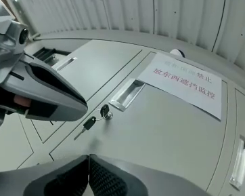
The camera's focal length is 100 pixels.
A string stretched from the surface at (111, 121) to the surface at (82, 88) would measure 13.3 centimetres.
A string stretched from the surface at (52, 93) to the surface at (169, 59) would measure 35.3 centimetres.
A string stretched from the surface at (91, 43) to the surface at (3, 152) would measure 56.8 centimetres.
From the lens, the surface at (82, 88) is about 26.8 centimetres away.
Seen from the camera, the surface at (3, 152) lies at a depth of 13.3 centimetres.
